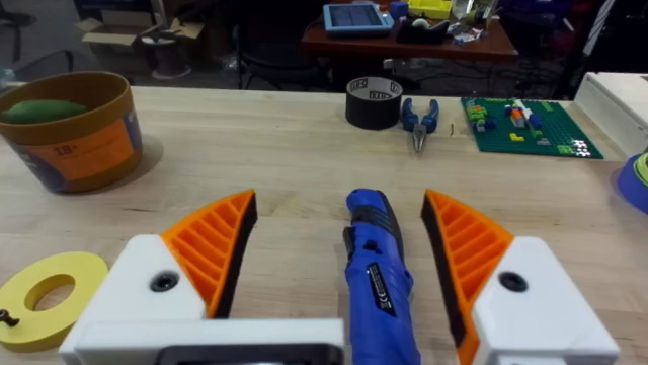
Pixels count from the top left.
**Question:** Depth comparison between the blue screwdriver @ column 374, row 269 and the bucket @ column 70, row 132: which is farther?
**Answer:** The bucket

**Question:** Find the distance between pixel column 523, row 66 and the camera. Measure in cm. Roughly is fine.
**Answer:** 309 centimeters

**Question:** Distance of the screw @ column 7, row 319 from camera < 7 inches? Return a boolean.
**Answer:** False

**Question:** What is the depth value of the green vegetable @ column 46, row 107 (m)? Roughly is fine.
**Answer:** 0.43 meters

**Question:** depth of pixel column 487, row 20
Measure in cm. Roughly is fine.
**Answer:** 126 centimeters

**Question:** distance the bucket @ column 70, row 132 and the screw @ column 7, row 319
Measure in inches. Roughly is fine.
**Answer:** 7 inches

